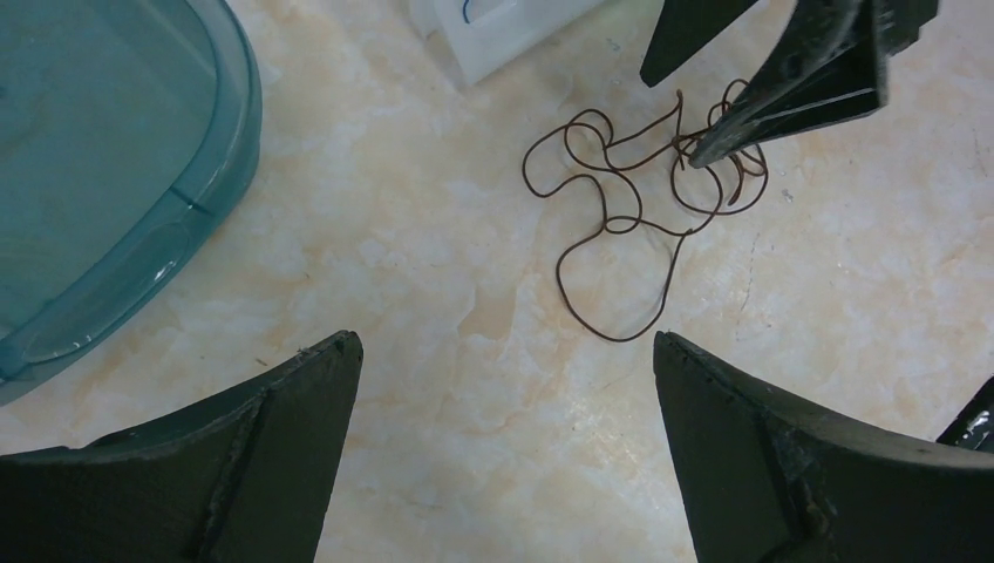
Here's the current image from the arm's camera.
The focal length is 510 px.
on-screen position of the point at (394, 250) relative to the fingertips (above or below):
above
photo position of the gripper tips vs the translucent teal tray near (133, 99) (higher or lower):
lower
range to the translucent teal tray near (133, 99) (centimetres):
30.6
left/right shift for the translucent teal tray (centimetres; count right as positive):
-22.8
